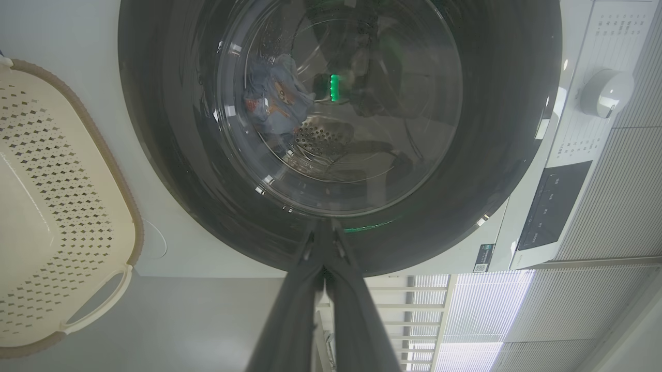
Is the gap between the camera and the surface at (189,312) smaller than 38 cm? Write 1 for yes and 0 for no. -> 0
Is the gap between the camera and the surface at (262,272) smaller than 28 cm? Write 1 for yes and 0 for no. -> 0
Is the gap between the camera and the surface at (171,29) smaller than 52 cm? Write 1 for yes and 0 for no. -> 1
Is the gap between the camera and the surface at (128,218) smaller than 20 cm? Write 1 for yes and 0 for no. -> 0
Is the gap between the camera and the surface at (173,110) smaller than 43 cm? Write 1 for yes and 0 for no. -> 1
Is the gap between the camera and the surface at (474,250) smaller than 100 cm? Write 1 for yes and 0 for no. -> 1
